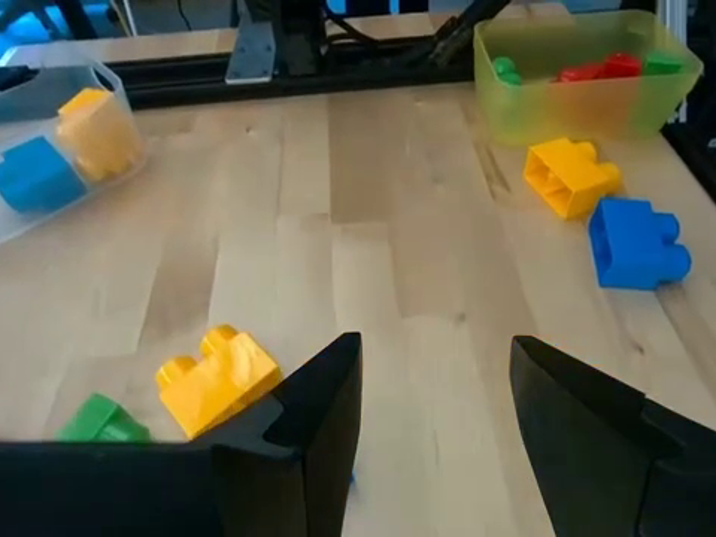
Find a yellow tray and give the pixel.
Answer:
(586, 75)

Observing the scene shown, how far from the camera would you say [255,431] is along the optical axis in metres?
0.063

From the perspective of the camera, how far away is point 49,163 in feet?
1.418

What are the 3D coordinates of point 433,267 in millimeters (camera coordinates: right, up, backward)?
(59, 1, -375)

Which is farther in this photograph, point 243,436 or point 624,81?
point 624,81

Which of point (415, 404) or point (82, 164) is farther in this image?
point (82, 164)

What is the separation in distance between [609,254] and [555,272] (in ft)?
0.131

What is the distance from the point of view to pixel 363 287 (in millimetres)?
369

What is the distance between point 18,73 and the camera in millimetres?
565

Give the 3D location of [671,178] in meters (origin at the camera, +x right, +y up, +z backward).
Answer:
(0.284, 0.082, -0.421)

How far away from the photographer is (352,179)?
1.461 ft

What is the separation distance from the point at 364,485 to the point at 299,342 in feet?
0.354

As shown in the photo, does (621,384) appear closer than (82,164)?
Yes

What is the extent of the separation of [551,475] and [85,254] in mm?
423

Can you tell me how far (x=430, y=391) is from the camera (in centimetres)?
31.1

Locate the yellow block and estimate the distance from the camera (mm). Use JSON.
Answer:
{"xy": [215, 378], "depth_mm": 294}

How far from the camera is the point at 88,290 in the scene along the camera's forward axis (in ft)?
1.270

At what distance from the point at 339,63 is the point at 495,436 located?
437 mm

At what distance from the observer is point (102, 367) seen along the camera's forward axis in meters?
0.342
